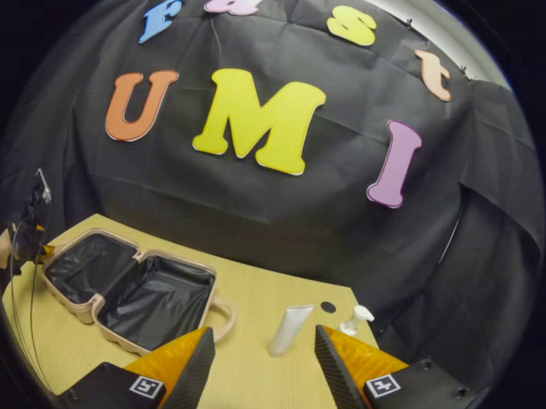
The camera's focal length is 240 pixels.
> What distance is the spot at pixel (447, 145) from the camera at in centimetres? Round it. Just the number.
75
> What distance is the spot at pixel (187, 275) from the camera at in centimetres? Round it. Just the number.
61
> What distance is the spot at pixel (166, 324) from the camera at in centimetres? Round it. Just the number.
44
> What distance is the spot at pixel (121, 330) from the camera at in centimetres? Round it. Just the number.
36
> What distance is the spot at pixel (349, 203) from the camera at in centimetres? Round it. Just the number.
79
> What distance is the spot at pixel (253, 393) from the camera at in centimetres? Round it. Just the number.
33
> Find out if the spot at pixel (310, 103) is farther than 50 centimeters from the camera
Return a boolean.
True
